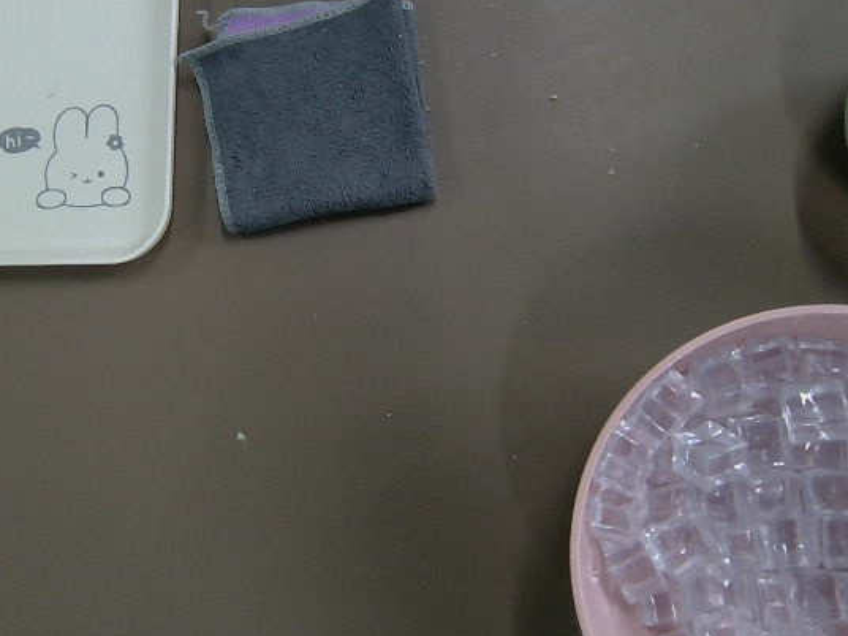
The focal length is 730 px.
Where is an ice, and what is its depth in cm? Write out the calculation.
Location: (709, 453)
Endpoints: (677, 433), (735, 472)
Size in the image = sqrt((735 - 677)^2 + (472 - 433)^2) = 70 px
Real size ≈ 3.0 cm
Depth = focal length * real size / size in the image = 730 * 3.0 / 70 = 31.3 cm
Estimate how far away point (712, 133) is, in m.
0.392
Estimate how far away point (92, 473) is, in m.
0.418
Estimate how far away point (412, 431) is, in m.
0.396
